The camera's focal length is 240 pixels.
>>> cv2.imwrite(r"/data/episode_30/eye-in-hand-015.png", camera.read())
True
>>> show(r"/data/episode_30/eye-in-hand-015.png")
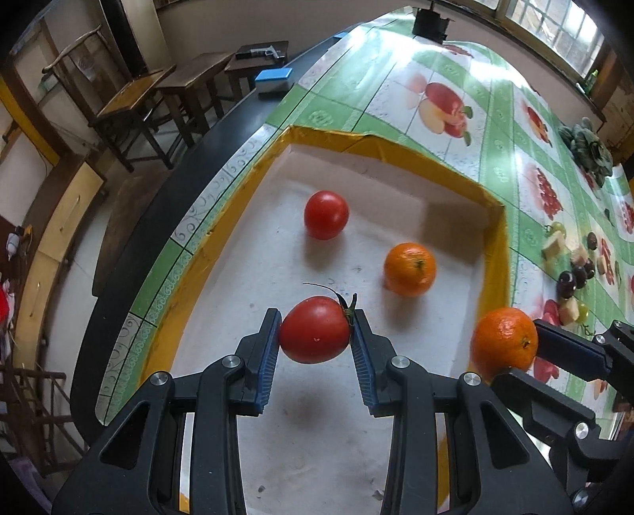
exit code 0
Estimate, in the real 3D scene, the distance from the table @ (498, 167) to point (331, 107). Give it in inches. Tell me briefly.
About 8.2 in apart.
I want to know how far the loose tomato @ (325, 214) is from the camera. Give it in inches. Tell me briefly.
6.0 in, roughly.
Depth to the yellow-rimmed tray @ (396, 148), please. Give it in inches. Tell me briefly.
6.1 in or so.
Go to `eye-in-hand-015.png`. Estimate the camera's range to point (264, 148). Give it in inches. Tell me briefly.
Looks like 7.7 in.
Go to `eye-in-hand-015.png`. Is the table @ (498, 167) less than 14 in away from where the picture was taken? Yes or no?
Yes
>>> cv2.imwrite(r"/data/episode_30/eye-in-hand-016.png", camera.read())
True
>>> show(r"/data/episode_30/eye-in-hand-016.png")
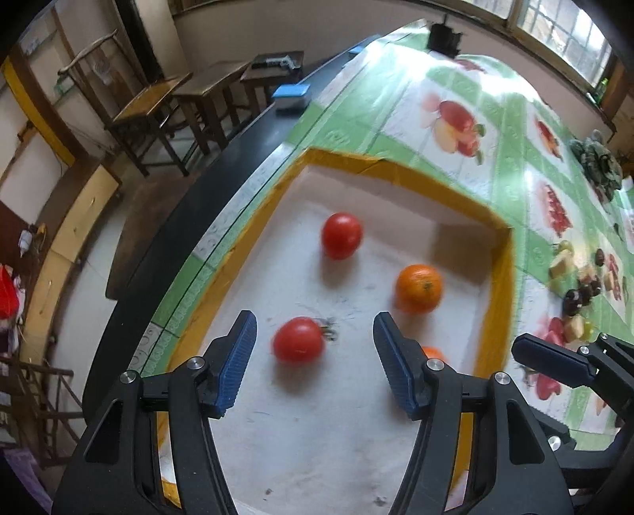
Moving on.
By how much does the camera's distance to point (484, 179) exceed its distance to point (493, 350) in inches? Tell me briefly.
Roughly 3.6 in farther from the camera.
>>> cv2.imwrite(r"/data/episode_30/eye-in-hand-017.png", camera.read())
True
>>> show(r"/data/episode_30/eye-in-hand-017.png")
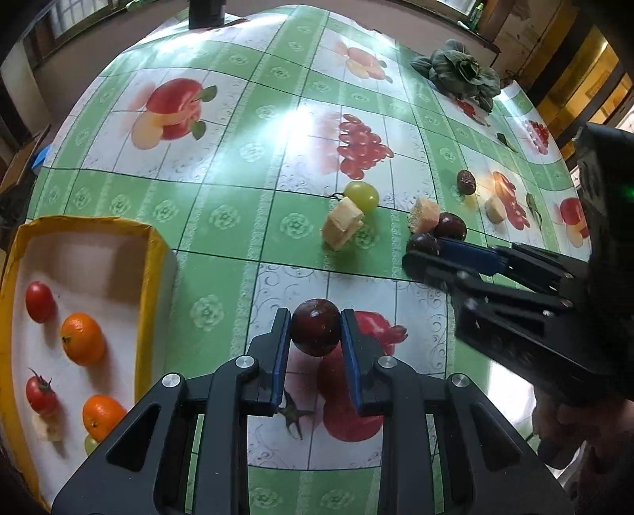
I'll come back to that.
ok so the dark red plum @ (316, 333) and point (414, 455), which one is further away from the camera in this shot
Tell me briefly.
It would be the dark red plum @ (316, 333).
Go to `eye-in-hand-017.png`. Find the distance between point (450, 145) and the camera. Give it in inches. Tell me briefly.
9.6 in.
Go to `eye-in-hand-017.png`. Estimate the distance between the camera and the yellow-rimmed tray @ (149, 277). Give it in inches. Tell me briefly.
It's about 4.1 in away.
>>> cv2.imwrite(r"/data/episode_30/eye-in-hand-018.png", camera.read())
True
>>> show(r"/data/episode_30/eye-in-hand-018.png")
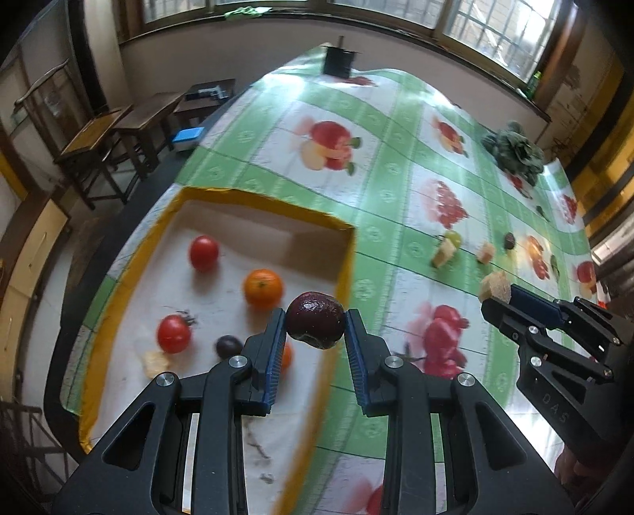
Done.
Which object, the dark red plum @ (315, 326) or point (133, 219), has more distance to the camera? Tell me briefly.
My answer is point (133, 219).
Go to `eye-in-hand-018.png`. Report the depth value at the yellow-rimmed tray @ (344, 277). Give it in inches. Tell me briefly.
Depth: 8.0 in.
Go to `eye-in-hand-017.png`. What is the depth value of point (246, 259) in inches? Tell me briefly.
It's about 6.2 in away.
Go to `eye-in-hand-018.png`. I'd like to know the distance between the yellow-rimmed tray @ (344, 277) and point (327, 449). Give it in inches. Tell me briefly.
roughly 6.1 in
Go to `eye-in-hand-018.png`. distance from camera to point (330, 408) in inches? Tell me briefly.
Point (330, 408) sits about 7.2 in away.
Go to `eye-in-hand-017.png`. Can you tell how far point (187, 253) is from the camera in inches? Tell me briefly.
Depth: 6.1 in.
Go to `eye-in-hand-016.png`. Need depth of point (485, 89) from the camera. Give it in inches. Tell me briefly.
I'd estimate 9.1 in.
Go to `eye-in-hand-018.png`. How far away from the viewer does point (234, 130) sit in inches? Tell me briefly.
I'd estimate 11.1 in.
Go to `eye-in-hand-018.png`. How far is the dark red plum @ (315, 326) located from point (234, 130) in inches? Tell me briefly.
Around 11.3 in.
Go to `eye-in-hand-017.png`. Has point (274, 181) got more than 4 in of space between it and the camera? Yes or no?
Yes
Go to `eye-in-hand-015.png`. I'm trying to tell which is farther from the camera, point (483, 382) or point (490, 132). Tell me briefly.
Point (490, 132) is farther.
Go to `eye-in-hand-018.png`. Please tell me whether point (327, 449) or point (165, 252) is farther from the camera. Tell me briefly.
Point (165, 252), I'd say.
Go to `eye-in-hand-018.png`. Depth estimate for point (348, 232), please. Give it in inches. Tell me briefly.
I'd estimate 8.7 in.
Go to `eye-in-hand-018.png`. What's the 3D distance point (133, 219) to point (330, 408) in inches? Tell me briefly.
They're about 12.0 in apart.
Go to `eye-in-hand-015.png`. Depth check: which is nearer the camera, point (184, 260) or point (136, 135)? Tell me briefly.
The closer one is point (184, 260).
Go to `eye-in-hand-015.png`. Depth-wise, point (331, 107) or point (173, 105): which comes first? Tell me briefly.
Pretty sure it's point (331, 107).
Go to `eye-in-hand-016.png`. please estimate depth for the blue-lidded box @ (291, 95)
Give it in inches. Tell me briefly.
Around 9.5 in.
